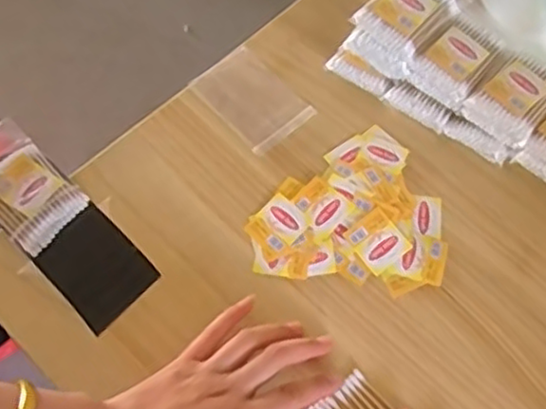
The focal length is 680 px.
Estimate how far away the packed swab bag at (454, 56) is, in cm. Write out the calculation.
Edges: (480, 25), (427, 95)
Real span: about 7.5 cm
Span in pixels = sqrt((480 - 427)^2 + (95 - 25)^2) = 88 px
Depth = focal length * real span / span in pixels = 680 * 7.5 / 88 = 58.0 cm
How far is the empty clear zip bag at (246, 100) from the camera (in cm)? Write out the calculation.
Edges: (218, 62), (289, 134)
Real span: about 9.1 cm
Span in pixels = sqrt((289 - 218)^2 + (134 - 62)^2) = 101 px
Depth = focal length * real span / span in pixels = 680 * 9.1 / 101 = 61.3 cm
